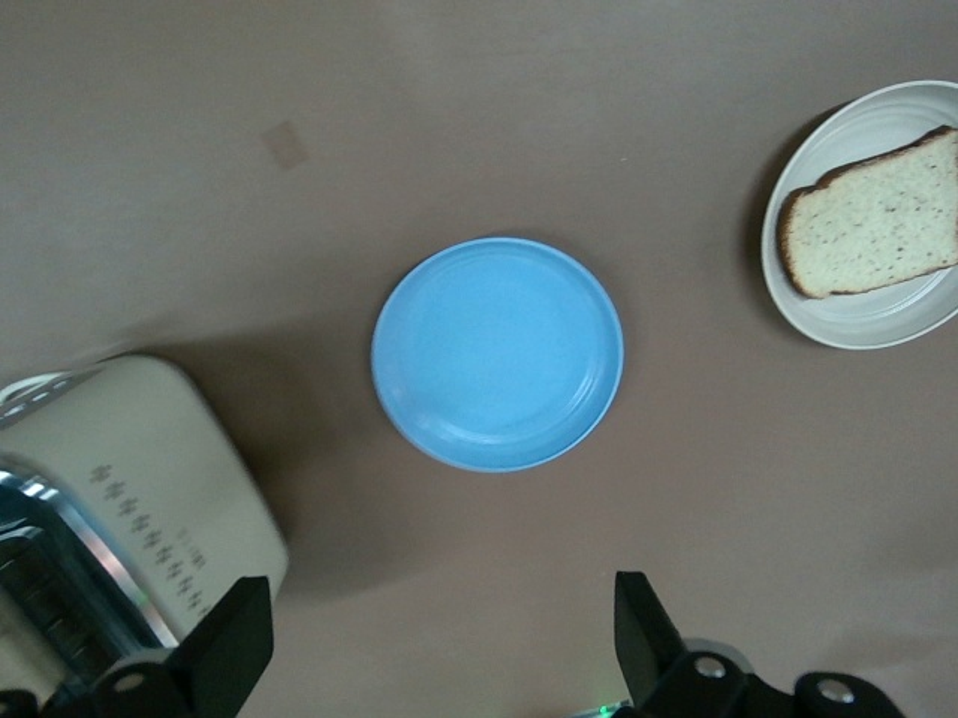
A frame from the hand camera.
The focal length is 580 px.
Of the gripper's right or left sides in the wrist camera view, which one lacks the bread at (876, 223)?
left
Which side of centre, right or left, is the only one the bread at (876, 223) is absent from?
left
